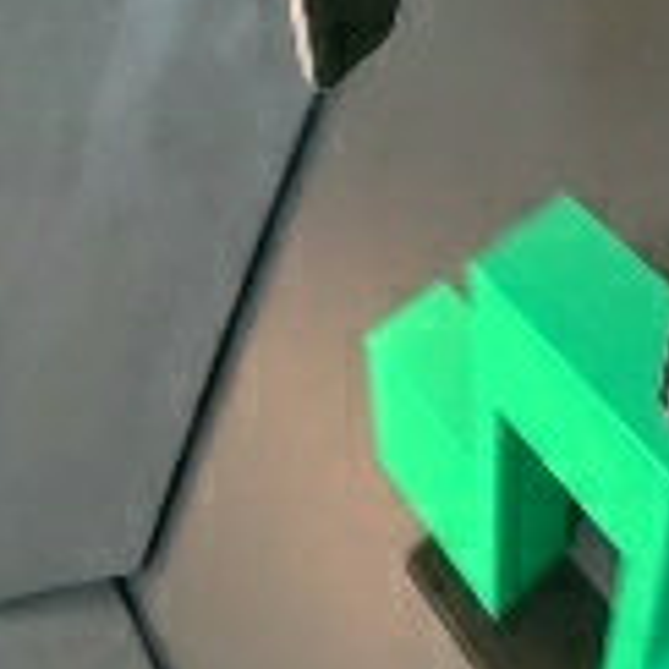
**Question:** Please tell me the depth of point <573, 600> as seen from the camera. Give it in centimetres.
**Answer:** Estimated at 24.9cm.

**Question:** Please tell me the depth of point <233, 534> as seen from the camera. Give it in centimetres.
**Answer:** Estimated at 38.8cm.

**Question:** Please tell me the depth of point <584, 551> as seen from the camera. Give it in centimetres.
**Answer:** Estimated at 25.5cm.

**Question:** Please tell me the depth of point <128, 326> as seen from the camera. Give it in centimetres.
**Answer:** Estimated at 39.6cm.

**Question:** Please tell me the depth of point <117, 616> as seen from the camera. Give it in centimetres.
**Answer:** Estimated at 43.3cm.

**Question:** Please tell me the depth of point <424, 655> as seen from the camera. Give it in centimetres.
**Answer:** Estimated at 30.6cm.

